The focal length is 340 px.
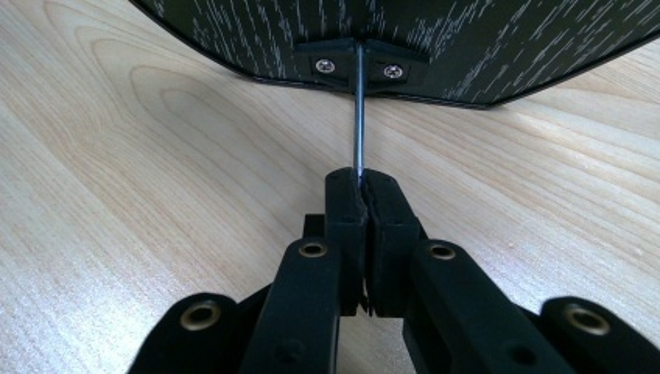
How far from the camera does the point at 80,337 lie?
0.308 feet

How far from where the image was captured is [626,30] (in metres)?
0.078

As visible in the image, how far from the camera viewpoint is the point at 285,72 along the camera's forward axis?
5.30 inches

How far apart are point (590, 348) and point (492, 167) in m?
0.084

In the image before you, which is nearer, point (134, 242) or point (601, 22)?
point (601, 22)

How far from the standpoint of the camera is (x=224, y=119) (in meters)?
0.135

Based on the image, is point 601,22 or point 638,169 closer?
point 601,22

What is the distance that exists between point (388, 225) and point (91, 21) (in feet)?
0.601

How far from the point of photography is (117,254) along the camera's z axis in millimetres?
106

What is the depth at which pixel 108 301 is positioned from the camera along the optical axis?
0.099 meters

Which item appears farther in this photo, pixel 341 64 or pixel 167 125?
pixel 167 125

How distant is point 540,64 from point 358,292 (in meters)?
0.093

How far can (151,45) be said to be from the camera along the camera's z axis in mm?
156

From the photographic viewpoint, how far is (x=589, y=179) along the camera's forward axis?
0.403 feet

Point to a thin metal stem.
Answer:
(358,117)

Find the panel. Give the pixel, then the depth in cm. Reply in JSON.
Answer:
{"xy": [467, 47], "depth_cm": 10.4}

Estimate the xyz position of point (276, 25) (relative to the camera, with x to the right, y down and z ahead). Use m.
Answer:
(-0.017, -0.051, 0.108)

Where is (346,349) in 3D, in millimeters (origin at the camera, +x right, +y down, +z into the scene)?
(5, 45, 93)

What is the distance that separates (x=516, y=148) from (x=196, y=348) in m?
0.127
